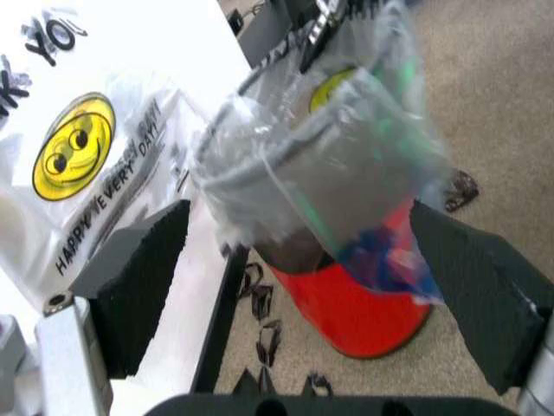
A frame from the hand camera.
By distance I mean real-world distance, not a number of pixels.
est. distance the spot at <68, 155> to the spot at <469, 132>: 61.3 centimeters
the spot at <469, 132> depth value: 47.5 centimeters
distant one of the spot at <196, 105>, the spot at <74, 56>: the spot at <196, 105>
the spot at <498, 147> depth: 43.0 centimeters
distant one of the spot at <327, 353>, the spot at <68, 155>: the spot at <327, 353>
